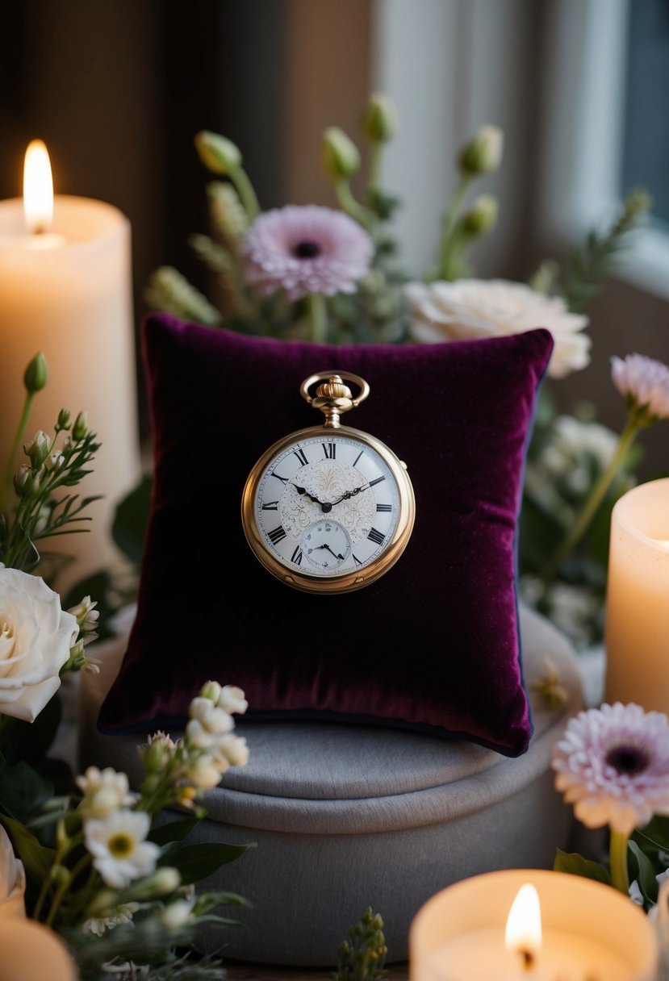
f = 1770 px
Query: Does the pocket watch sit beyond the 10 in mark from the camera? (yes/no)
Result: Yes.
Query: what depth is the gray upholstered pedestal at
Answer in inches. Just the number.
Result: 20
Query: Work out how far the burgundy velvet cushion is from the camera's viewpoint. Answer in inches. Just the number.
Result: 21
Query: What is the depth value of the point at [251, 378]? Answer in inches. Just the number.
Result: 22
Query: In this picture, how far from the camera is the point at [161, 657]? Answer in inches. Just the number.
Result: 21
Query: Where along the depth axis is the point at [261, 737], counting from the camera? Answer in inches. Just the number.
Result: 21
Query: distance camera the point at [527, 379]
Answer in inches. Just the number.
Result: 22
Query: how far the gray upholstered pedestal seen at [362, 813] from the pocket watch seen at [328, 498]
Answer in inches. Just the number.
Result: 4
